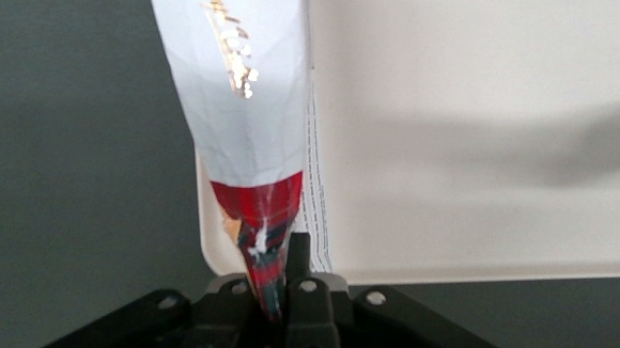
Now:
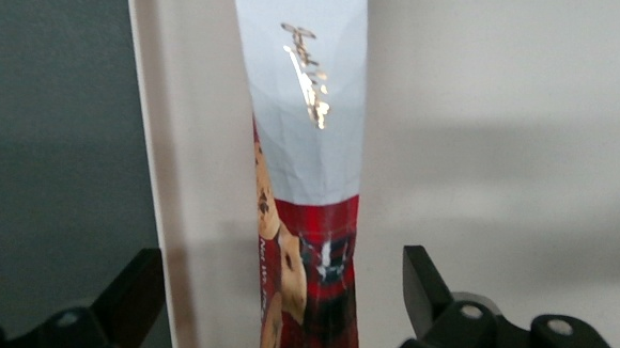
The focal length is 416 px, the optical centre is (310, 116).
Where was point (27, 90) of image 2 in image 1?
[99, 7]
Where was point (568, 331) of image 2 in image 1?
on the gripper
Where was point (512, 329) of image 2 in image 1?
on the gripper
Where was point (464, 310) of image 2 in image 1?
on the gripper
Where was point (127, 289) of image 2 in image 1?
on the gripper
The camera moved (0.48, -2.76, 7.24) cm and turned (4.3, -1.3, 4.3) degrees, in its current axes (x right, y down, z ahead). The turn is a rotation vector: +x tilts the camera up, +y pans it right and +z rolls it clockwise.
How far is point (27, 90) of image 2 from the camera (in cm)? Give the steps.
In image 1: (99, 7)
Lens distortion: small
Without the rotation = (99, 7) rotated by (-4.3, 1.3, -4.3) degrees = (108, 56)
Parallax in x = 108 − 27 = 81 px
Pixels from centre = 108 − 310 = -202 px
Depth = (focal length × move right − pixels from centre × move ahead) ÷ parallax = (416 × 0.48 − (-202) × 7.24) ÷ 81 = (199.68 − (-1462.48)) ÷ 81 = 1662.16 ÷ 81 = 20.5 cm
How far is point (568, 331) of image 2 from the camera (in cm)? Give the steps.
In image 1: it moves with the camera, so can't triangulate
Depth ≈ 9.2 cm
